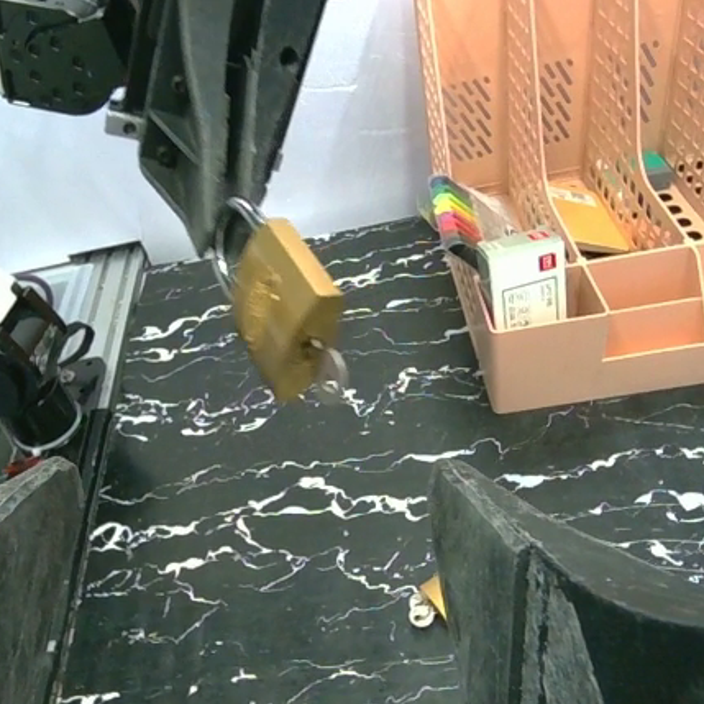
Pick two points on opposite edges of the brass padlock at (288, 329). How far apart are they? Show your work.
True span: about 5.7 cm
Edges: (288, 222), (288, 399)
Span in the image = 399 - 222 = 177 px
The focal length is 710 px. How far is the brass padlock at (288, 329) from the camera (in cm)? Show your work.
Depth = focal length * true span / span in the image = 710 * 5.7 / 177 = 22.9 cm
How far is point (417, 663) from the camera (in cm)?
44.6
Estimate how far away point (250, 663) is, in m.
0.472
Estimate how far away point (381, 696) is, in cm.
43.7
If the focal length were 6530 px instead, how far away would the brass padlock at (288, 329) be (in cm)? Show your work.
Depth = focal length * true span / span in the image = 6530 * 5.7 / 177 = 210.3 cm
